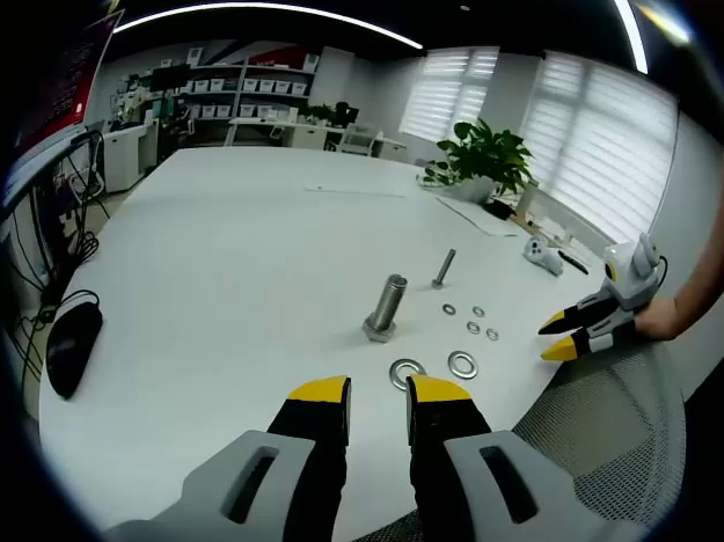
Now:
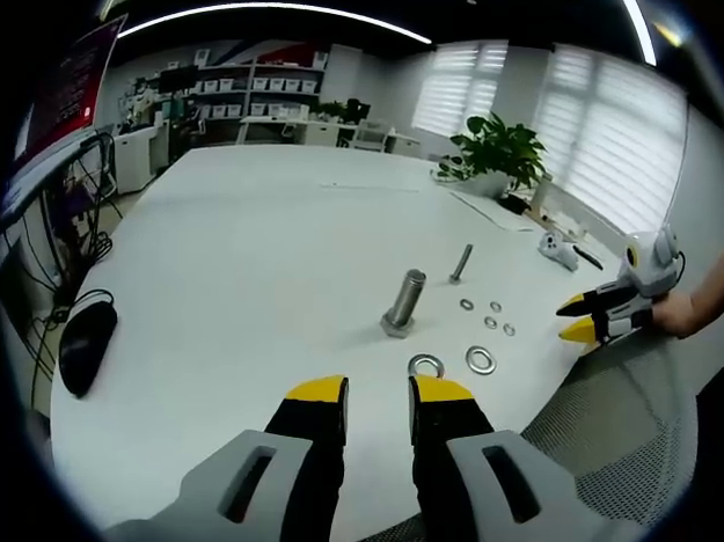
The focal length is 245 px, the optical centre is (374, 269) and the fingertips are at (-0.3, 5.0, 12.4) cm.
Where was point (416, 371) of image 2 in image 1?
[397, 375]
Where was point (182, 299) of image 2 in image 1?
[168, 300]
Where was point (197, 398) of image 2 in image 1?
[185, 403]
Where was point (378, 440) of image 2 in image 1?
[371, 442]
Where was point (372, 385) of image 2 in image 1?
[362, 388]
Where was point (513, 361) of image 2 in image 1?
[496, 366]
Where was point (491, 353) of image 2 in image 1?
[474, 358]
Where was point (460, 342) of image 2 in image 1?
[442, 346]
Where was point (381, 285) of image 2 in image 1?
[363, 290]
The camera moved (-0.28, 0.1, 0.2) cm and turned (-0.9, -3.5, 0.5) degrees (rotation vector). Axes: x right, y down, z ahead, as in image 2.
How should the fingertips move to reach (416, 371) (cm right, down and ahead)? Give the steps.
Match in image 1: (397, 375)
Lens distortion: small
Corrected for the turn = (397, 375) rotated by (0.9, 3.5, -0.5) degrees = (413, 371)
Parallax in x = 413 - 416 = -3 px, too small to triangulate
Estimated depth ≈ 20.7 cm
Right of the camera ≈ 3.8 cm
Down from the camera ≈ 9.3 cm
From the fingertips = (right, down, depth) - fingertips = (3.8, 9.3, 20.7) - (-0.3, 5.0, 12.4) = (4.1, 4.3, 8.3) cm
Between the fingers? no
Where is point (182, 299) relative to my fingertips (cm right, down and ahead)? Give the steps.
Match in image 1: (168, 300)
Lens distortion: too large to triangulate
Estimated depth ≈ 19.9 cm
Right of the camera ≈ -20.3 cm
Down from the camera ≈ 3.2 cm
From the fingertips = (right, down, depth) - fingertips = (-20.3, 3.2, 19.9) - (-0.3, 5.0, 12.4) = (-20.0, -1.8, 7.5) cm
Between the fingers? no
